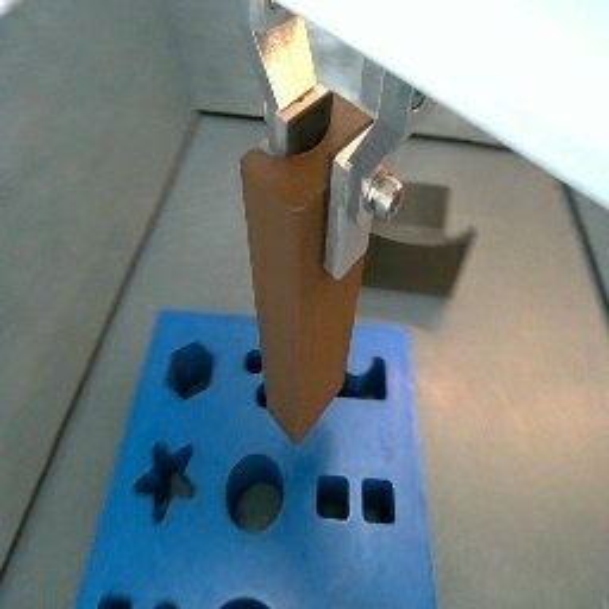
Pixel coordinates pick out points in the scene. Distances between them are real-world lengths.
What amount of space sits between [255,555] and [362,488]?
0.283 feet

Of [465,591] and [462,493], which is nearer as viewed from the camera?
[465,591]

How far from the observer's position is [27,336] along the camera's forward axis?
1.015ft

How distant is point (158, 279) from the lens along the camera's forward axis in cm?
42.8

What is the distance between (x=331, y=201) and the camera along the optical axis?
0.442ft

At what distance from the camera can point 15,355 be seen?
11.80 inches

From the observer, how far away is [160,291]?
1.378 ft

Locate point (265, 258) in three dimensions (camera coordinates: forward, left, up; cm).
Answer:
(15.5, 1.3, 1.5)

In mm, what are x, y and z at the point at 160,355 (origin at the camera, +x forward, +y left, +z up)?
(322, 118, -31)

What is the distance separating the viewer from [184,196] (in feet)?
1.63

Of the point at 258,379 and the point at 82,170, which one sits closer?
the point at 258,379

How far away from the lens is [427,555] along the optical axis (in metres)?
0.25

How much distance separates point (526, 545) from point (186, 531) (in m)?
0.27

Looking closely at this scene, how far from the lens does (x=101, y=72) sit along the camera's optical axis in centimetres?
37.6

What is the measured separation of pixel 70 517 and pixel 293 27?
1.086 ft

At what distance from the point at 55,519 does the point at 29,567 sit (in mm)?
28

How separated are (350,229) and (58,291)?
309 mm

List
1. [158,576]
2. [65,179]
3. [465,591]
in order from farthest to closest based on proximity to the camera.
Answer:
1. [65,179]
2. [465,591]
3. [158,576]

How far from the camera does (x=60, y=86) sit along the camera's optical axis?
328 mm

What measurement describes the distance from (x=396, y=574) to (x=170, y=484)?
18.3 centimetres

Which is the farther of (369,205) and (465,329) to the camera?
(465,329)

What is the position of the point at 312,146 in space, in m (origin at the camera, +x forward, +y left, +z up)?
(0.143, -0.006, 0.046)

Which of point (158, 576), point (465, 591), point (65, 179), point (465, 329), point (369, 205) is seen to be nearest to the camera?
point (369, 205)
